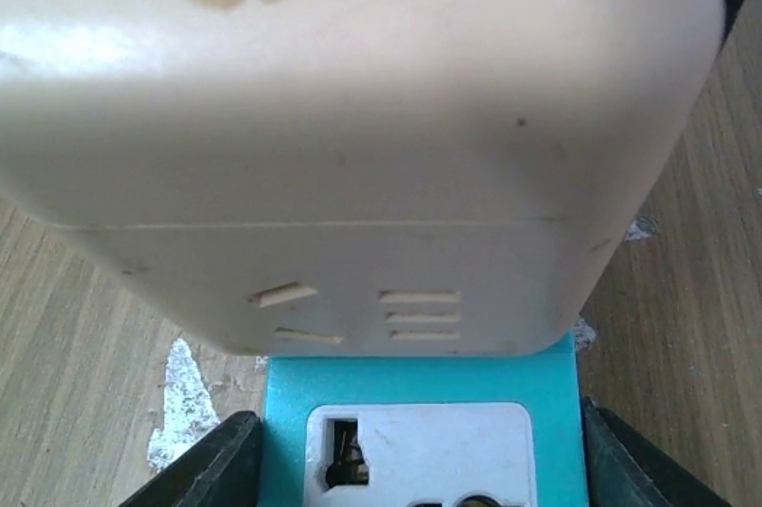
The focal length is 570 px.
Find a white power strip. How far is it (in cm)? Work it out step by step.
Pixel: (431, 458)
Edges: (304, 499), (535, 499)
Size in the image = 535 − 304 = 231 px
Actual size ≈ 3.4 cm
Distance = focal length × actual size / size in the image = 570 × 3.4 / 231 = 8.4 cm
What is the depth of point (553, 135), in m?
0.04
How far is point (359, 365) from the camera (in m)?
0.09
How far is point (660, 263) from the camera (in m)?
0.14
